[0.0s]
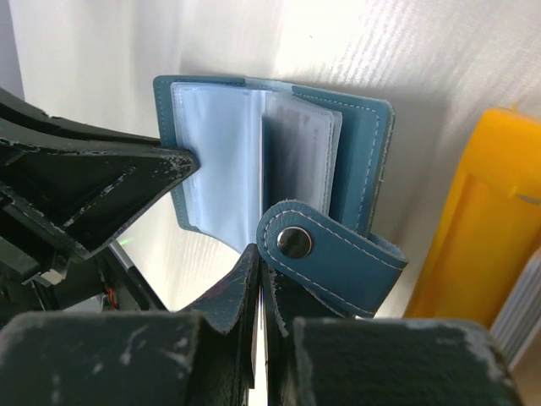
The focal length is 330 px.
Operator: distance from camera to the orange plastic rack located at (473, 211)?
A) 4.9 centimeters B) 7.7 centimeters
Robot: B
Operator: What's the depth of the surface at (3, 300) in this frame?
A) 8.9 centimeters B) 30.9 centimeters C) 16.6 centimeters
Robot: B
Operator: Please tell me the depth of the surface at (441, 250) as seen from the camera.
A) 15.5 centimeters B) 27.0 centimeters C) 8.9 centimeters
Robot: C
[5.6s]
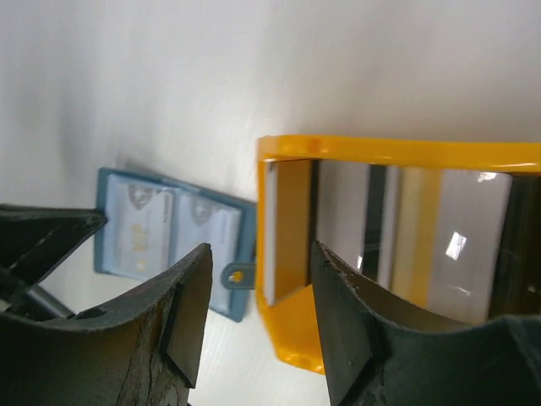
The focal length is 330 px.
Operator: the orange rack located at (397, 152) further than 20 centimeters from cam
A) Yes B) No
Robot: B
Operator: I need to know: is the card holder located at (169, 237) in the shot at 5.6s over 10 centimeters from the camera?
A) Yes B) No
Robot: A
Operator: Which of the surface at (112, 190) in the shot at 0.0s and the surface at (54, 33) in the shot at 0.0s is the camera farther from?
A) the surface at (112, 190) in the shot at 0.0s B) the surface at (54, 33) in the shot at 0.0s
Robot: B
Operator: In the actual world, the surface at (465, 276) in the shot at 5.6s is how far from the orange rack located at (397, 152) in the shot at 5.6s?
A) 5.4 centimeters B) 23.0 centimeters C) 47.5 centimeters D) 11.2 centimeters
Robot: D
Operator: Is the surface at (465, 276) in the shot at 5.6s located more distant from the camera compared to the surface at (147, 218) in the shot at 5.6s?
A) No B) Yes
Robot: A
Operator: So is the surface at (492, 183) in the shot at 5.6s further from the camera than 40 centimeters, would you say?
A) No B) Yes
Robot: A
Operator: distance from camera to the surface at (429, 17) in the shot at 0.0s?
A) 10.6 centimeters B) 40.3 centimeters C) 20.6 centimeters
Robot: A
